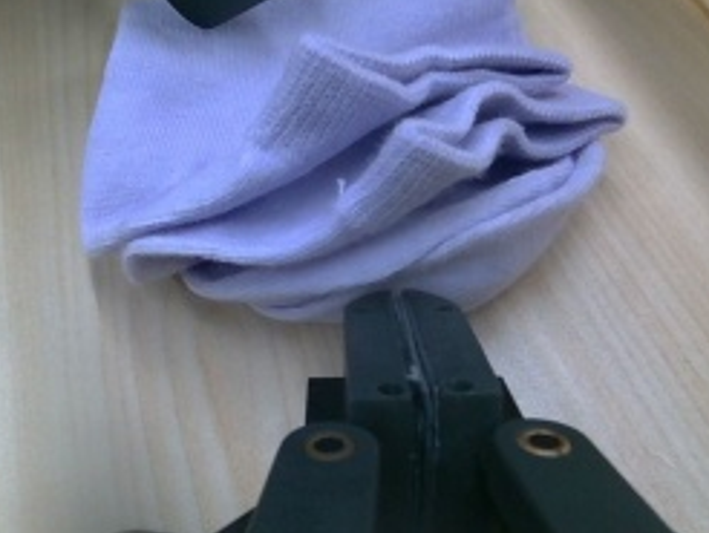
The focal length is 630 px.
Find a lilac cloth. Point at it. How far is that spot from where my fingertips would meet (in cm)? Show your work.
Where the fingertips would meet: at (391, 344), depth ≈ 11.2 cm
Lilac cloth: at (344, 148), depth ≈ 9.2 cm
Forward = object depth − fingertip depth = 9.2 − 11.2 = -2.0 cm
Right of the fingertips ≈ -0.8 cm
Down from the fingertips ≈ -3.0 cm
Total distance = √(forward² + right² + down²) = √((-2.0)² + (-0.8)² + (-3.0)²) = 3.7 cm
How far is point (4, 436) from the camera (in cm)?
11.5
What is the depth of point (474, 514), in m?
0.071
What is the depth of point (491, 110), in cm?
9.5
